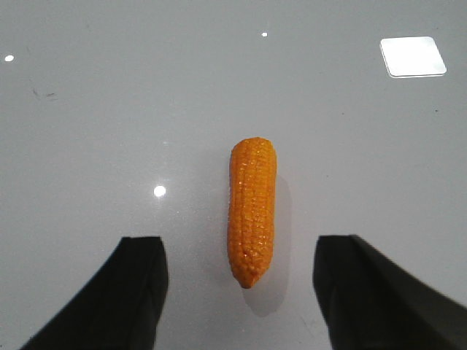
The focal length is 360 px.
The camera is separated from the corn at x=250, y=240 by 28 cm.
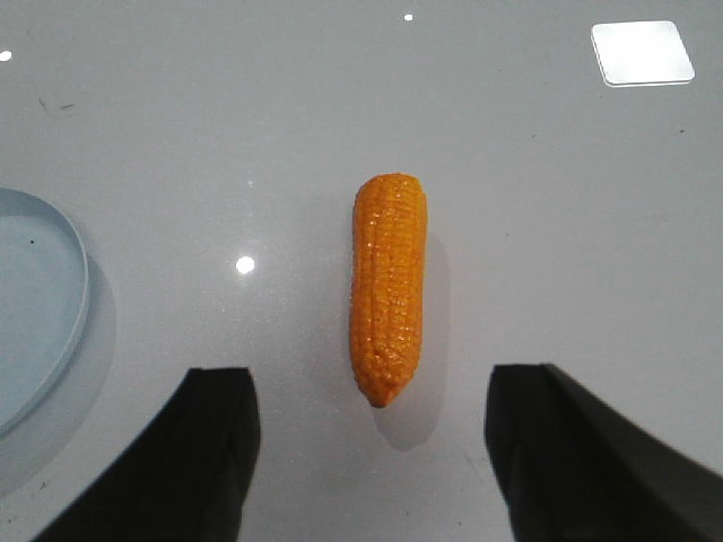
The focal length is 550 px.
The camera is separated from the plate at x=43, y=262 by 36 cm.
